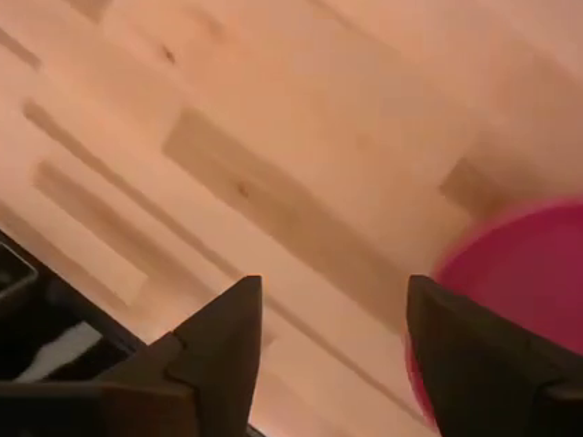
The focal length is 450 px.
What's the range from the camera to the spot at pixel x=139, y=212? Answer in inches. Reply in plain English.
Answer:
The spot at pixel x=139, y=212 lies at roughly 12.0in from the camera.
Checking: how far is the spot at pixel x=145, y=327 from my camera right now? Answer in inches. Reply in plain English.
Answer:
Measured from the camera, the spot at pixel x=145, y=327 is 13.2in away.
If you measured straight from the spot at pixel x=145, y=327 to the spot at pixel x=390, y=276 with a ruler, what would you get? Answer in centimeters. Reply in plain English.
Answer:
As the crow flies, the spot at pixel x=145, y=327 to the spot at pixel x=390, y=276 is 18.7cm.
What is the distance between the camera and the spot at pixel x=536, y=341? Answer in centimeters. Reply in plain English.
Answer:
The spot at pixel x=536, y=341 is at a depth of 7.0cm.
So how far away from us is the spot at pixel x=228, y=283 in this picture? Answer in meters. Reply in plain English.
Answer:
The distance between the lens and the spot at pixel x=228, y=283 is 0.304m.
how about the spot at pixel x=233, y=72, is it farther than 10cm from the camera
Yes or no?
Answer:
Yes.
